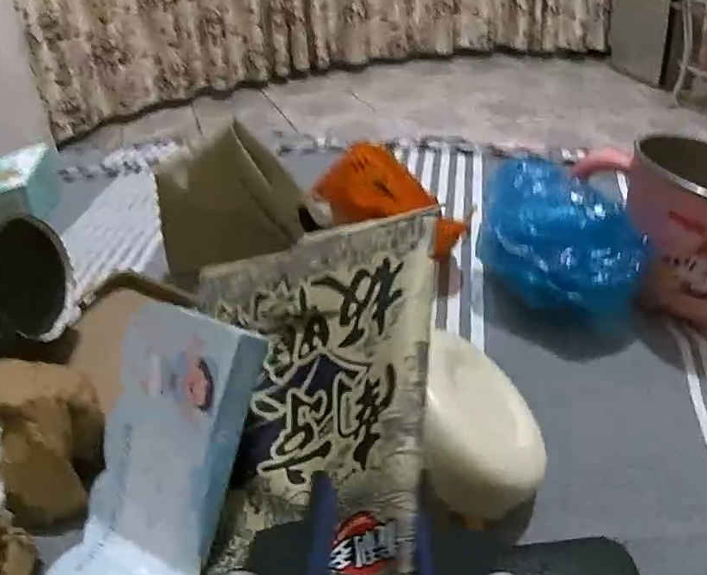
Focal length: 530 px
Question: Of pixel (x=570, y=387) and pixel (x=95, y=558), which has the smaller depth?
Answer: pixel (x=95, y=558)

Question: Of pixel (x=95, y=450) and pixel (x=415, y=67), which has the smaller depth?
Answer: pixel (x=95, y=450)

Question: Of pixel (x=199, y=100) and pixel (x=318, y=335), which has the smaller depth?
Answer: pixel (x=318, y=335)

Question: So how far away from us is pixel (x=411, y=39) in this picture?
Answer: ~2308 millimetres

